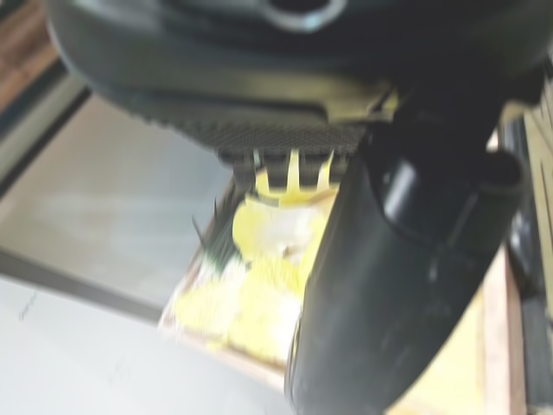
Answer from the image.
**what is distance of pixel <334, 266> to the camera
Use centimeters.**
6.9 centimeters.

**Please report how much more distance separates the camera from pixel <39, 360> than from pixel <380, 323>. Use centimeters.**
45.0 centimeters.

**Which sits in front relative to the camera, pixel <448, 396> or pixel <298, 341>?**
Pixel <298, 341>.

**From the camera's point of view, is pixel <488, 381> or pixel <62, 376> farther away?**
Pixel <62, 376>.

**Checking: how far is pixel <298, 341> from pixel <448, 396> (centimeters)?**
18.2 centimeters.

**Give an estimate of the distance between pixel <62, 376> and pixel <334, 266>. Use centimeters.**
72.6 centimeters.

